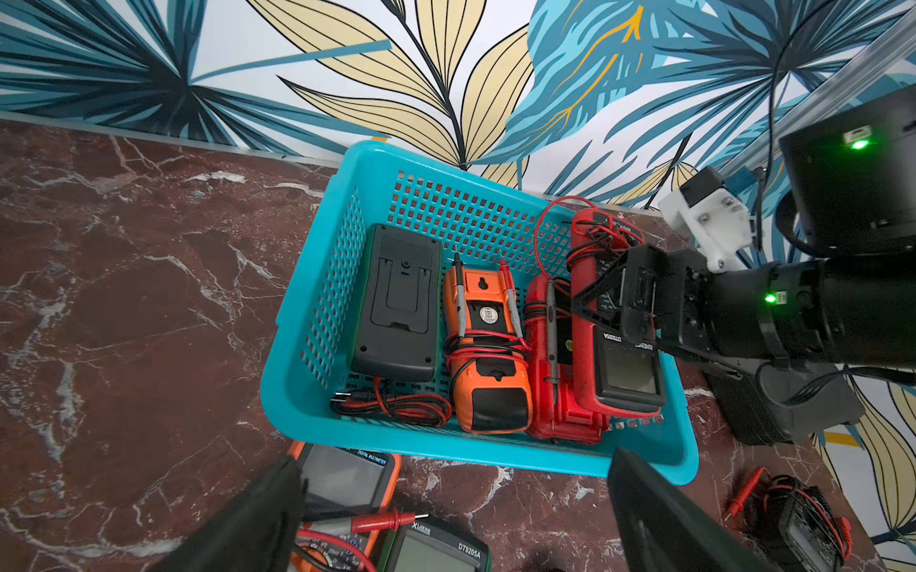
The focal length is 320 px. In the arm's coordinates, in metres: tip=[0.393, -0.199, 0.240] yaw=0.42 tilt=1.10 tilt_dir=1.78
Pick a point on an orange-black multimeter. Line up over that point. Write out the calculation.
Orange-black multimeter: pixel (348, 477)
Going straight down, the gripper lands at: (362, 495)
Gap right in the image ≈ -0.013 m
Gap up in the image ≈ 0.011 m
Image right, in the arm's axes = (cos(yaw), sin(yaw)) = (cos(0.42), sin(0.42)) = (0.913, 0.408)
Image up, in the arm's axes = (-sin(yaw), cos(yaw)) = (-0.408, 0.913)
Move = gap right · image right + gap up · image up = -0.013 · (0.913, 0.408) + 0.011 · (-0.408, 0.913) = (-0.016, 0.005) m
Target = tip + move = (0.393, -0.199) + (-0.016, 0.005) = (0.377, -0.194) m
Length of the move = √((-0.016)² + 0.005²) = 0.017 m
Lined up to begin with (within 0.02 m)? 0.017 < 0.02, so yes
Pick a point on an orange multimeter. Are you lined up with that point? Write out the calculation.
Orange multimeter: pixel (484, 344)
Going straight down, the gripper lands at: (362, 495)
Gap right in the image ≈ 0.099 m
Gap up in the image ≈ 0.122 m
Image right, in the arm's axes = (cos(yaw), sin(yaw)) = (cos(0.42), sin(0.42)) = (0.913, 0.408)
Image up, in the arm's axes = (-sin(yaw), cos(yaw)) = (-0.408, 0.913)
Move = gap right · image right + gap up · image up = 0.099 · (0.913, 0.408) + 0.122 · (-0.408, 0.913) = (0.041, 0.152) m
Target = tip + move = (0.393, -0.199) + (0.041, 0.152) = (0.434, -0.047) m
Length of the move = √(0.041² + 0.152²) = 0.157 m
Lined up (within 0.02 m)? 0.157 ≥ 0.02, so no
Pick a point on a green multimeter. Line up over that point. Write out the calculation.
Green multimeter: pixel (427, 545)
Going straight down, the gripper lands at: (362, 495)
Gap right in the image ≈ 0.056 m
Gap up in the image ≈ -0.029 m
Image right, in the arm's axes = (cos(yaw), sin(yaw)) = (cos(0.42), sin(0.42)) = (0.913, 0.408)
Image up, in the arm's axes = (-sin(yaw), cos(yaw)) = (-0.408, 0.913)
Move = gap right · image right + gap up · image up = 0.056 · (0.913, 0.408) + (-0.029) · (-0.408, 0.913) = (0.063, -0.004) m
Target = tip + move = (0.393, -0.199) + (0.063, -0.004) = (0.456, -0.203) m
Length of the move = √(0.063² + (-0.004)²) = 0.063 m
Lined up to begin with (within 0.02 m)? 0.063 ≥ 0.02, so no
